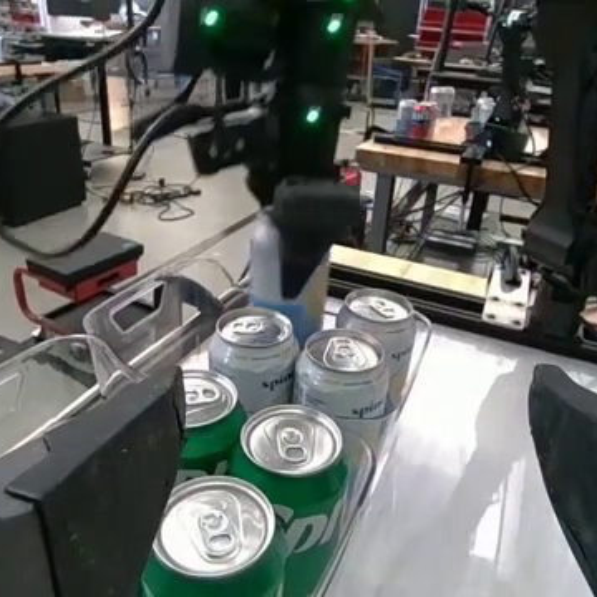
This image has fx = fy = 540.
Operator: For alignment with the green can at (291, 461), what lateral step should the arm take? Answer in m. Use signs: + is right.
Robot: -0.020
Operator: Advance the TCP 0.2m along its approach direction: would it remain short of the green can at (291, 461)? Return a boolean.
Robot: false
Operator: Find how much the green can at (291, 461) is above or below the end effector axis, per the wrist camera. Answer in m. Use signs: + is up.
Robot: -0.112
